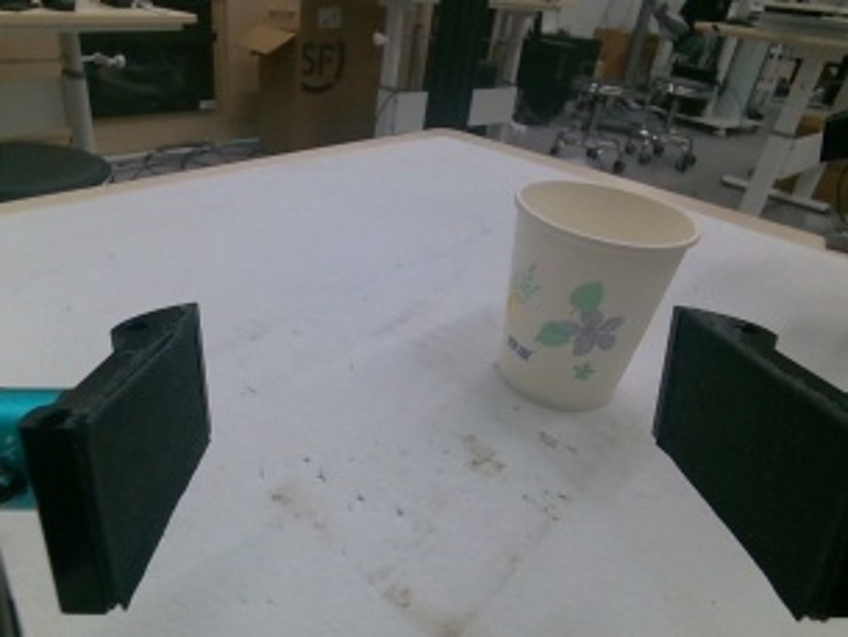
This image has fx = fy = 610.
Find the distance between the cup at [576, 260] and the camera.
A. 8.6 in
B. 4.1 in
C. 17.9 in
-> A
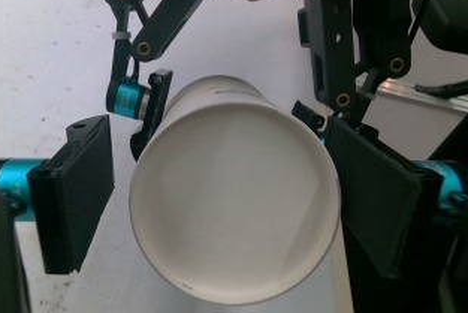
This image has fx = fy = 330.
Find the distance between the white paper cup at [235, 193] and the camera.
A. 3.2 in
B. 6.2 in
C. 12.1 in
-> A
